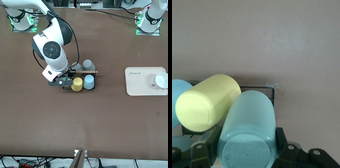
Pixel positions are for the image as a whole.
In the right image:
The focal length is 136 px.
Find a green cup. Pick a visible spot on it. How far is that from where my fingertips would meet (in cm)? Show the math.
Where the fingertips would meet: pixel (250, 134), depth ≈ 16.4 cm
Green cup: pixel (247, 131), depth ≈ 11.9 cm
Forward = object depth - fingertip depth = 11.9 - 16.4 = -4.5 cm
Right of the fingertips ≈ 0.1 cm
Down from the fingertips ≈ -1.9 cm
Distance = √(forward² + right² + down²) = √((-4.5)² + 0.1² + (-1.9)²) = 4.9 cm
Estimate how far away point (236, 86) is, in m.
0.234
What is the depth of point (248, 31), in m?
0.305
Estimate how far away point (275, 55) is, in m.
0.313
